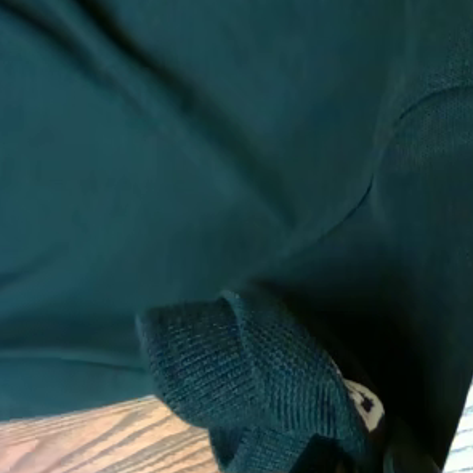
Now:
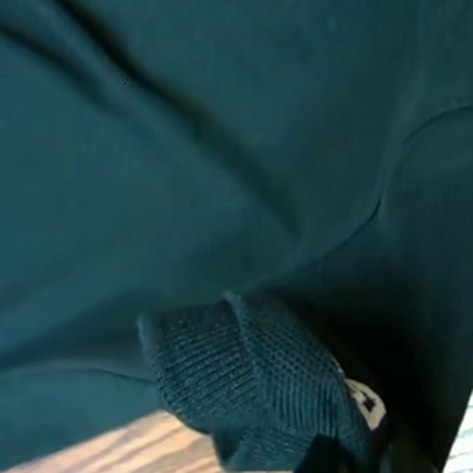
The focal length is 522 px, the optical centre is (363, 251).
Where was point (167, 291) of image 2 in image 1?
[164, 272]
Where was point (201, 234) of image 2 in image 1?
[196, 215]
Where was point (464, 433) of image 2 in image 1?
[465, 415]
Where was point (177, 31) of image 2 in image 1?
[167, 5]
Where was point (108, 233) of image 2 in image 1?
[103, 215]
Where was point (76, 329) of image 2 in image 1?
[73, 313]
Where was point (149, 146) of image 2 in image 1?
[142, 125]
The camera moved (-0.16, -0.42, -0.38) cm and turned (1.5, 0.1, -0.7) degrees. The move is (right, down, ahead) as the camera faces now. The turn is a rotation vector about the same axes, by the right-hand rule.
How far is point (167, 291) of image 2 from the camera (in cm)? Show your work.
In image 1: (164, 272)
Lens distortion: small
Without the rotation = (164, 272) rotated by (-1.5, -0.1, 0.7) degrees = (162, 283)
Disparity in y = 283 − 291 = -8 px, too small to triangulate
Depth by eye ≈ 30.4 cm
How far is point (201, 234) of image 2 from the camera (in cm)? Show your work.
In image 1: (196, 215)
Lens distortion: small
Without the rotation = (196, 215) rotated by (-1.5, -0.1, 0.7) degrees = (196, 227)
Disparity in y = 227 − 234 = -7 px, too small to triangulate
Depth by eye ≈ 28.6 cm
